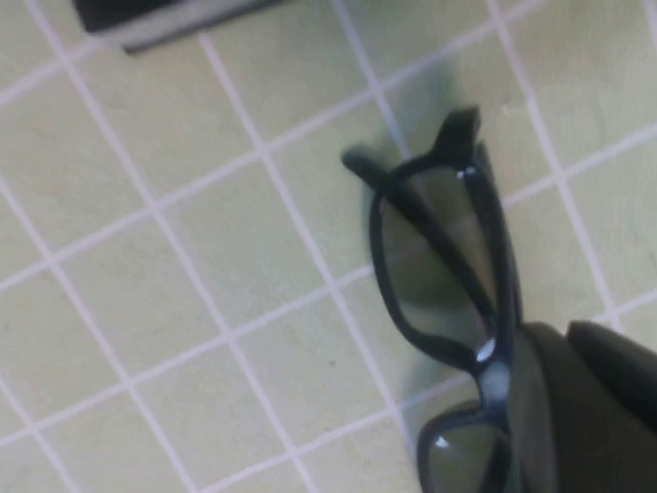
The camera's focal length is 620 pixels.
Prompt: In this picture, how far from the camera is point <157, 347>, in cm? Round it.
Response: The photo places point <157, 347> at a depth of 21 centimeters.

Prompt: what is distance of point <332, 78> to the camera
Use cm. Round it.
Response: The estimated depth of point <332, 78> from the camera is 18 centimeters.

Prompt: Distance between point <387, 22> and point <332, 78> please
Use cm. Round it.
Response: The vector from point <387, 22> to point <332, 78> has a length of 2 centimeters.

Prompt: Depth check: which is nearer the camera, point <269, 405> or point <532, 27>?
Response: The nearer to the camera, of point <269, 405> and point <532, 27>, is point <532, 27>.

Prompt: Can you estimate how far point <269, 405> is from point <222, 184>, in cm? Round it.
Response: Going straight from point <222, 184> to point <269, 405> covers 8 centimeters.

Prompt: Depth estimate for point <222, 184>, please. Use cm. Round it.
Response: The estimated depth of point <222, 184> from the camera is 19 centimeters.

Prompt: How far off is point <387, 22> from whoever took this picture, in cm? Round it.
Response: The distance between the lens and point <387, 22> is 18 centimeters.

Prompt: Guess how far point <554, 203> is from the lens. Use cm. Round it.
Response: Point <554, 203> is at a depth of 19 centimeters.

